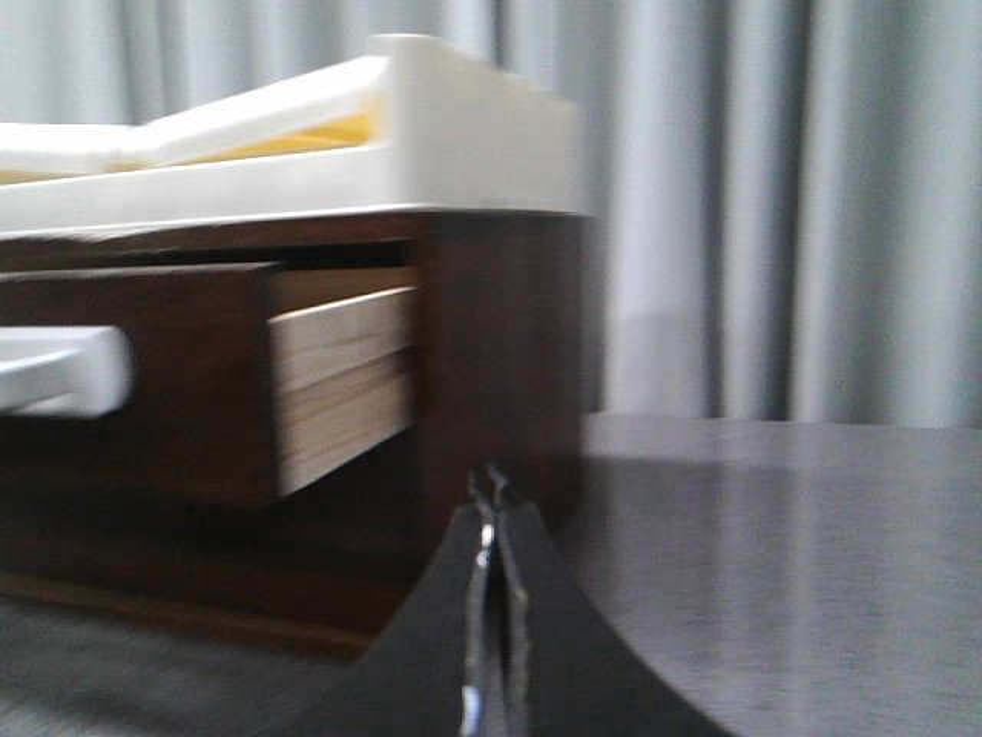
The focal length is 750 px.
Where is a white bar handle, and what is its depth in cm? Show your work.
Location: (59, 372)
Edges: (65, 327), (65, 416)
Size in the image = 416 - 327 = 89 px
Actual size ≈ 3.1 cm
Depth = focal length × actual size / size in the image = 750 × 3.1 / 89 = 26.1 cm
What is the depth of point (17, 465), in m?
0.294
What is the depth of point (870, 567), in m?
0.419
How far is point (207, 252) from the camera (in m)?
0.358
